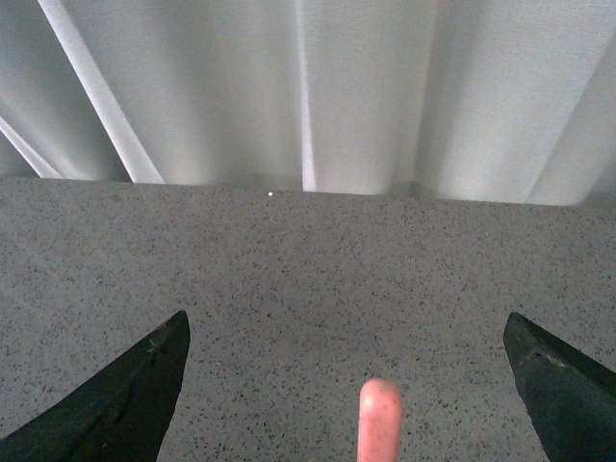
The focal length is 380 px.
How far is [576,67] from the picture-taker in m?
0.264

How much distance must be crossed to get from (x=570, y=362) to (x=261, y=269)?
284 mm

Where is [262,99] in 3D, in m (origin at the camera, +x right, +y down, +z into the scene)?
(-0.045, -0.133, 0.373)

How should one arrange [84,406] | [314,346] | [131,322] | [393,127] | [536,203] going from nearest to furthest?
1. [84,406]
2. [314,346]
3. [131,322]
4. [393,127]
5. [536,203]

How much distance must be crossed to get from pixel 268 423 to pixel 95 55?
1.012 ft

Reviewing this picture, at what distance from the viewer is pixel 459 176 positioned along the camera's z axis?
0.375m

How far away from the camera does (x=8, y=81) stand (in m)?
0.347

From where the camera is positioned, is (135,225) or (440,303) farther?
(135,225)

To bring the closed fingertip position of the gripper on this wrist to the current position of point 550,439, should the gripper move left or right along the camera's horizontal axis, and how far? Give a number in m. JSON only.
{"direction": "right", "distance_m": 0.045}

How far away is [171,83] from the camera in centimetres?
33.5

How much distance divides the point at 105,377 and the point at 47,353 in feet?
0.977

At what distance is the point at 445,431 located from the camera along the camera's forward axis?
0.820ft

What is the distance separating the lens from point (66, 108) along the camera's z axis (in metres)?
0.384

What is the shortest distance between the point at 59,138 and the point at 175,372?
41.1 cm

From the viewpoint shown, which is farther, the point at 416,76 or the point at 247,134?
the point at 247,134

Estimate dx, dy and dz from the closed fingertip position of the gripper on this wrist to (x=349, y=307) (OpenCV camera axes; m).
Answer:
(0.026, 0.036, 0.213)

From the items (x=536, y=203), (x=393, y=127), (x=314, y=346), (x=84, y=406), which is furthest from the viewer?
(x=536, y=203)

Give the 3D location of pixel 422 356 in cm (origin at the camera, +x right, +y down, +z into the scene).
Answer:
(8.4, 8.9, 28.3)

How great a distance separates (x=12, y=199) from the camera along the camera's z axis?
0.433m

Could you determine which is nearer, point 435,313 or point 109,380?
point 109,380

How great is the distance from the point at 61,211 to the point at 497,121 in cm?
44.3

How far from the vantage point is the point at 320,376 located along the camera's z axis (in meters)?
0.279

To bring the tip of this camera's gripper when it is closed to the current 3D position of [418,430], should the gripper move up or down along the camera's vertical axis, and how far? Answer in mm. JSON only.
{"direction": "down", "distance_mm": 106}

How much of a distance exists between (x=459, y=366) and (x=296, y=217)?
0.197 m

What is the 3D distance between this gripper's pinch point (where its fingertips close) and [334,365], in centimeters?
19.8

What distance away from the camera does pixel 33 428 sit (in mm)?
61

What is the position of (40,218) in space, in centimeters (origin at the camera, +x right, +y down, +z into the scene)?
(-28.8, -1.8, 40.9)
